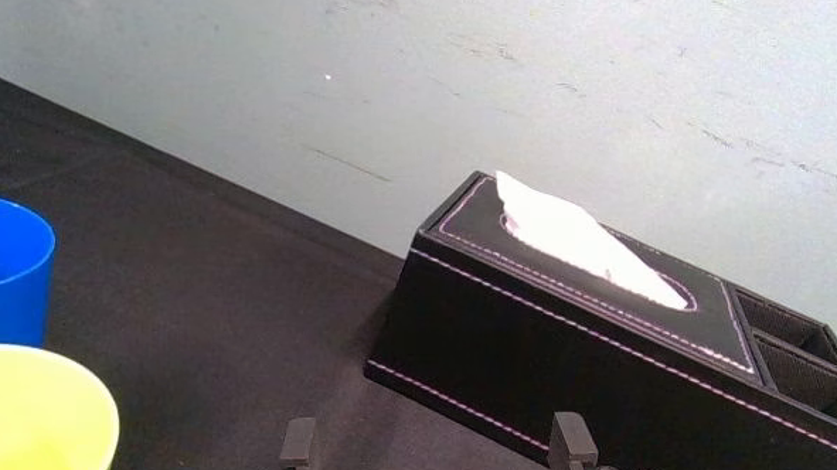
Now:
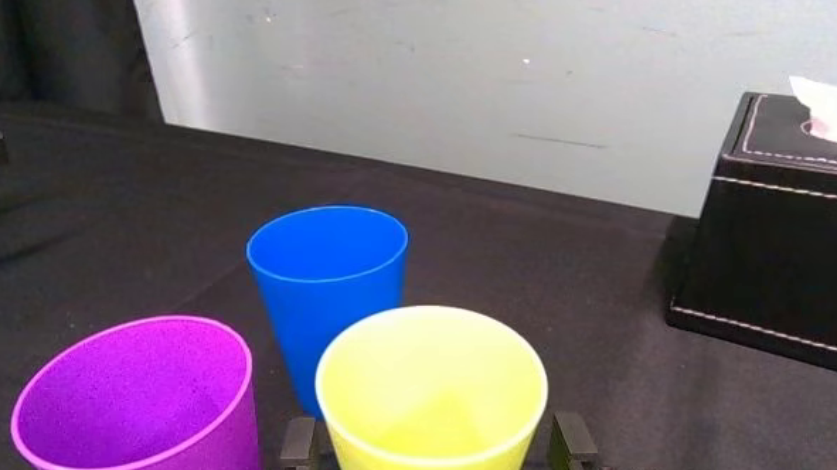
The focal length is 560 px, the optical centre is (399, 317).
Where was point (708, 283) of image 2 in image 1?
[400, 344]
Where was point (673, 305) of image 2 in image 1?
[370, 358]
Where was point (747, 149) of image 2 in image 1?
[443, 229]
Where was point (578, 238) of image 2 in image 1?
[314, 271]
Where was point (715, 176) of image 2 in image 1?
[412, 248]
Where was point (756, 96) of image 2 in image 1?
[482, 177]
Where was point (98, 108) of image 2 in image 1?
out of view
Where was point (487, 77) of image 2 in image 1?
[288, 81]
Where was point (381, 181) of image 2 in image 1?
[128, 164]
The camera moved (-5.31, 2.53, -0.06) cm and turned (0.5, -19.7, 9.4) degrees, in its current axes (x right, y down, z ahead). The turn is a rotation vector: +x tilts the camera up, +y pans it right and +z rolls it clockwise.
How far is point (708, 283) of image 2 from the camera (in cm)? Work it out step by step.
Match in image 1: (400, 344)
Lens distortion: small
Without the rotation = (400, 344) rotated by (-0.5, 19.7, -9.4) degrees = (605, 334)
Disparity in x = 605 - 708 = -103 px
Pixels from centre = 605 - 399 = 206 px
Depth = (focal length · move right - pixels from centre · move ahead) / disparity = (560 · (-5.31) - 206 · (-0.06)) / (-103) = (-2973.6 - (-12.36)) / (-103) = -2961.24 / (-103) = 28.7 cm
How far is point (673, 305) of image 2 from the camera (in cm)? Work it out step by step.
Match in image 1: (370, 358)
Lens distortion: small
Without the rotation = (370, 358) rotated by (-0.5, 19.7, -9.4) degrees = (575, 353)
Disparity in x = 575 - 673 = -98 px
Pixels from centre = 575 - 399 = 176 px
Depth = (focal length · move right - pixels from centre · move ahead) / disparity = (560 · (-5.31) - 176 · (-0.06)) / (-98) = (-2973.6 - (-10.56)) / (-98) = -2963.04 / (-98) = 30.2 cm
